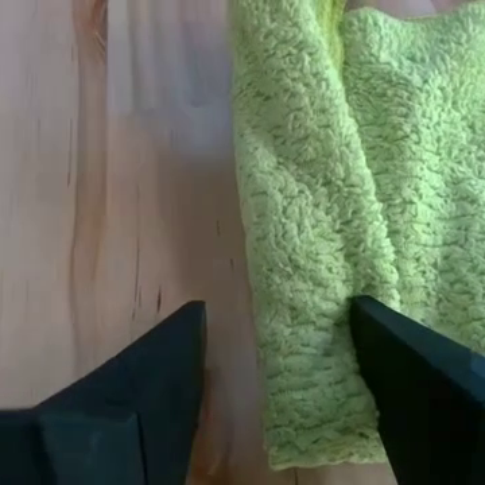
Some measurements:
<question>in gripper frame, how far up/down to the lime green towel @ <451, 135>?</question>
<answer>Move the gripper 1.5 in up.</answer>
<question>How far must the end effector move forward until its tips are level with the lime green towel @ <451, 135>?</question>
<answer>About 2.0 in, forward only.</answer>
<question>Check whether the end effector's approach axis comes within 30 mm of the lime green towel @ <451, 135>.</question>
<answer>No</answer>
